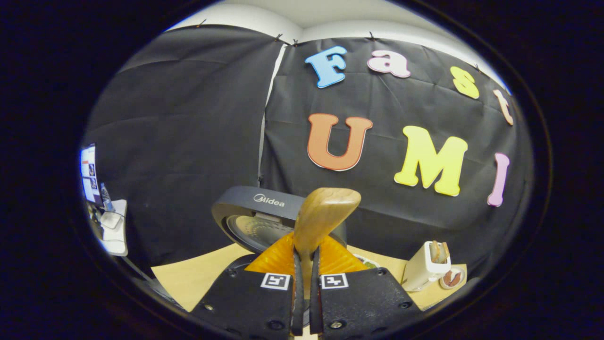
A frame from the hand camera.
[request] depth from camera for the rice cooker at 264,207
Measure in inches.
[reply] Looks like 6.4 in.
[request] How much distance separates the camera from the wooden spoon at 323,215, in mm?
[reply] 85 mm.
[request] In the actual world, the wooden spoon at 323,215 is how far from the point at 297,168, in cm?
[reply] 72.5 cm
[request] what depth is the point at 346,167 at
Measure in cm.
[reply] Roughly 71.1 cm.
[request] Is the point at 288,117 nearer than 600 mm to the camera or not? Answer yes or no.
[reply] No
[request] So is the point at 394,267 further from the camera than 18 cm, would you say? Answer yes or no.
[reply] Yes
